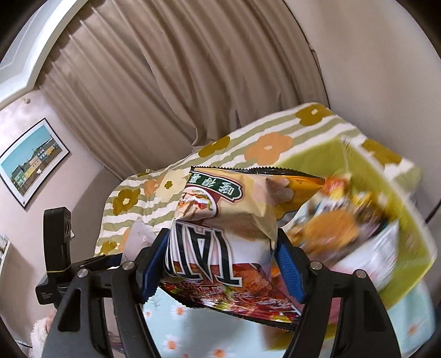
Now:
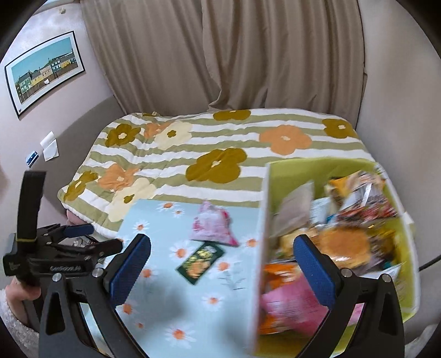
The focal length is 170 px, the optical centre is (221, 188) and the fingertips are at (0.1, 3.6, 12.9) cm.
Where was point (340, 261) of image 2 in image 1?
[328, 243]
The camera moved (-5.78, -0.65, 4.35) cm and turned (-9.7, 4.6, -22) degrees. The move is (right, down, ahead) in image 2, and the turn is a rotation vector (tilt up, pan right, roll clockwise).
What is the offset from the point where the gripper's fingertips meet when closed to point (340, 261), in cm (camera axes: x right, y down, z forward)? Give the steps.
Match in image 1: (328, 243)
Lens distortion: too large to triangulate
Estimated depth: about 16.0 cm
Right of the camera: about 15.1 cm
Down from the camera: about 9.3 cm
From the fingertips = (right, down, depth) - fingertips = (15.1, 9.3, 16.0) - (0.1, 3.6, 12.9) = (15.0, 5.7, 3.1) cm
If I closed now, would that point be between the fingertips? no
